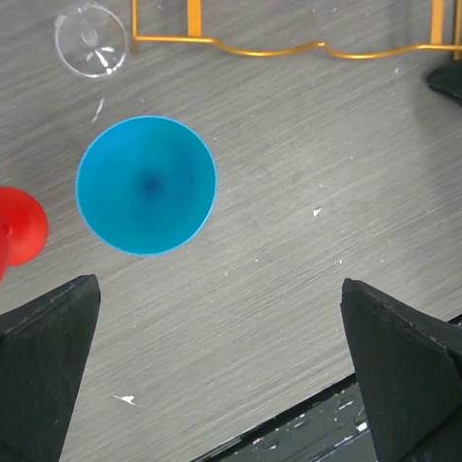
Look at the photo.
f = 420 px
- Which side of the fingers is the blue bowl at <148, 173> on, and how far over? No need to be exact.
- It comes to 60 mm to the left.
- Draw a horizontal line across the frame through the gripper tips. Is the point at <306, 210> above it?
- Yes.
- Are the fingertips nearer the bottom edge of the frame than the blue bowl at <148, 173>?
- Yes.
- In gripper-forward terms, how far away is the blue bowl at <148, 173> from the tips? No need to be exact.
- The blue bowl at <148, 173> is 175 mm ahead.
